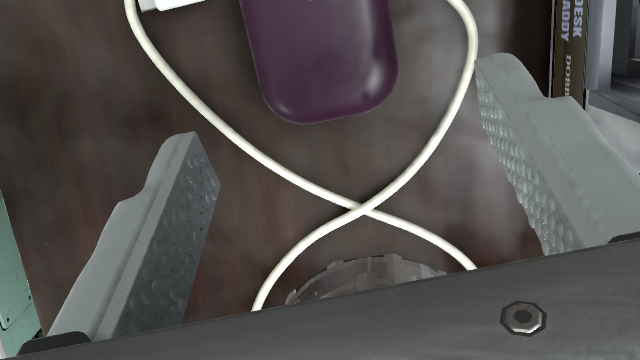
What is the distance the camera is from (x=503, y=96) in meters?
0.121

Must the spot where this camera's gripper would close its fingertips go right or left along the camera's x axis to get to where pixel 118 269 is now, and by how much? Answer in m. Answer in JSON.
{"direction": "left", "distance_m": 0.045}

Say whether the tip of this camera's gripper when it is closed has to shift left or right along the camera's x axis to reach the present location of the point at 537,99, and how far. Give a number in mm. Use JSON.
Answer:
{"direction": "right", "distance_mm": 42}

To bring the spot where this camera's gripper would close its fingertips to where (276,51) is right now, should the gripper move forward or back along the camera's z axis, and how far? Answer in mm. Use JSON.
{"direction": "forward", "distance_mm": 35}

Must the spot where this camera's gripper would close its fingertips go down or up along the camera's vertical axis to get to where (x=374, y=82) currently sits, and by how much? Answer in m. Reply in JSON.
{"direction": "up", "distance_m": 0.020}

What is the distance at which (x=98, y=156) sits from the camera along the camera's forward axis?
234mm

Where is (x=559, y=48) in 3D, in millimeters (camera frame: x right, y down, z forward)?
(93, -51, 208)

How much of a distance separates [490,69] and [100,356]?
107 mm

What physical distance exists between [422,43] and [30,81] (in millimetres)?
164

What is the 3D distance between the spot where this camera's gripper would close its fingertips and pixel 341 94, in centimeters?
4.2

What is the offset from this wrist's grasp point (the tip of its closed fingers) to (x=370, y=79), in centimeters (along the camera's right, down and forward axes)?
(1.3, -2.0, 3.8)

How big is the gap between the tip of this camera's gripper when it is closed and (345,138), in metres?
0.080

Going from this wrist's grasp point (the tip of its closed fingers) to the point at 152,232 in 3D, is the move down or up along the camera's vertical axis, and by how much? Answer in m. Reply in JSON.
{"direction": "down", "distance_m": 0.027}

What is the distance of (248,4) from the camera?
183 millimetres

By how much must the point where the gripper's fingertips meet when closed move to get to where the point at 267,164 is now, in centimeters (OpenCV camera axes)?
(-2.8, 0.9, 7.9)

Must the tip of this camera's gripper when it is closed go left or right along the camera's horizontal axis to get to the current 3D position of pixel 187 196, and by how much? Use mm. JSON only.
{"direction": "left", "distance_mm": 39}

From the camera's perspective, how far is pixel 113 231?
119 millimetres

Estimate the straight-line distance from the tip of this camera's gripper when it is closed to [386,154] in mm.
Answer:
86

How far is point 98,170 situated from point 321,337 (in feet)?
0.656

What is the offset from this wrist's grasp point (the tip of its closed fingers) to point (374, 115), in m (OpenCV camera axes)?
(0.018, -0.012, 0.077)
